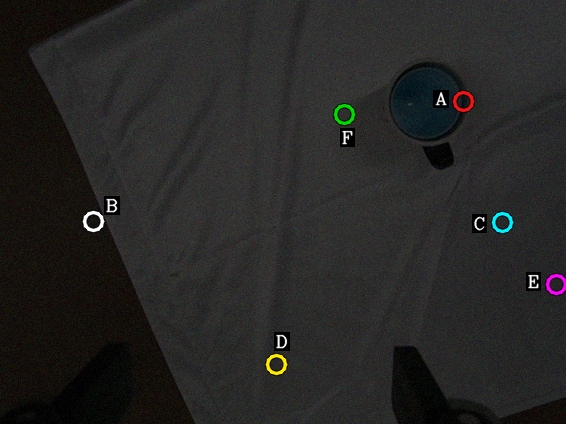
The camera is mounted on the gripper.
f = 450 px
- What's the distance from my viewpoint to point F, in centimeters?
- 56.8 centimetres
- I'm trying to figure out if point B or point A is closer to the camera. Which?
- point A
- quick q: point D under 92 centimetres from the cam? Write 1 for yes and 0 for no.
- 1
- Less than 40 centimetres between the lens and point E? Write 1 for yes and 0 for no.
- 0
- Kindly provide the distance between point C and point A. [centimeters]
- 18.6 centimetres
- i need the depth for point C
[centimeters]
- 57.1 centimetres
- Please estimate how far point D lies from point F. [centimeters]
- 34.9 centimetres
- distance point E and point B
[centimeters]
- 62.2 centimetres
